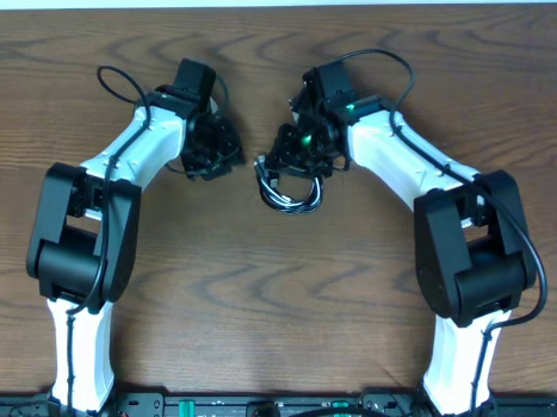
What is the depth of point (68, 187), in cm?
52.1
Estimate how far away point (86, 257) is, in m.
0.53
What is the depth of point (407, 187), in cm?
57.2
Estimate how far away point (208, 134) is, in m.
0.81
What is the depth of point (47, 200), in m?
0.53
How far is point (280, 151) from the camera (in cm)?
82.4
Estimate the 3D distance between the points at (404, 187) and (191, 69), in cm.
34.3
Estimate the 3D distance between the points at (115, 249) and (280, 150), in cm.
38.3
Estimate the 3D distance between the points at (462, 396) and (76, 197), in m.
0.49
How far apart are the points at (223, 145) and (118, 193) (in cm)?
36.0
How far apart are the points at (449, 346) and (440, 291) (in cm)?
10.9
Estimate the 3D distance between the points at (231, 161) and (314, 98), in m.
0.17
